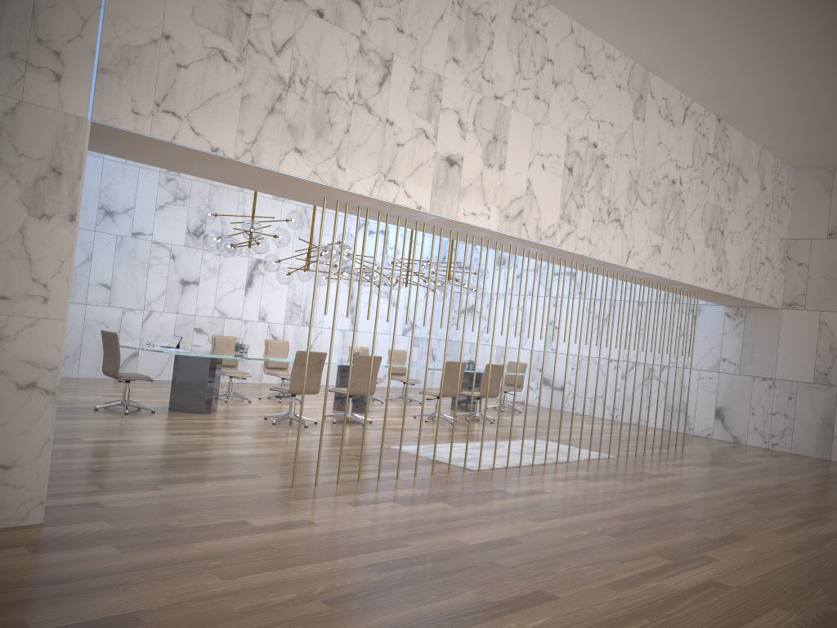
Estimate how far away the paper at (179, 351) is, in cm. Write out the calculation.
Edge pixels: (164, 350), (191, 351)
Actual size ≈ 34.7 cm
Size in pixels = √((191 - 164)² + (351 - 350)²) = 27 px
Focal length ≈ 720 px
Distance = focal length · actual size / size in pixels = 720 · 34.7 / 27 = 925.3 cm
